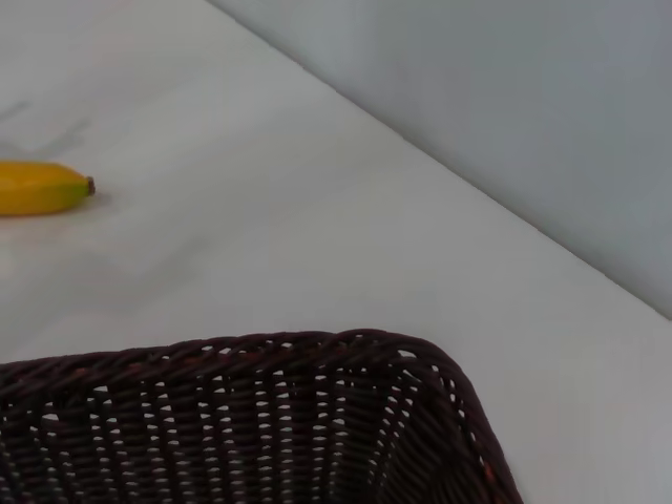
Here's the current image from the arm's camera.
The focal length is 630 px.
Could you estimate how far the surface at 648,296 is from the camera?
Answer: 40.1 centimetres
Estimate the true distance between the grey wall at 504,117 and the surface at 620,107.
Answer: 7.7 centimetres
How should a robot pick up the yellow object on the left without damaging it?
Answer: Grip it gently around the middle
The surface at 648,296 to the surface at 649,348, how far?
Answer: 4.5 centimetres
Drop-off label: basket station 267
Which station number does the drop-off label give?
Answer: Station 267
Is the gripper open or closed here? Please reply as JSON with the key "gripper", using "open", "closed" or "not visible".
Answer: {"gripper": "not visible"}
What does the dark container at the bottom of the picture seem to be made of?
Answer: It seems to be made of woven wicker or a similar rattan-like material.
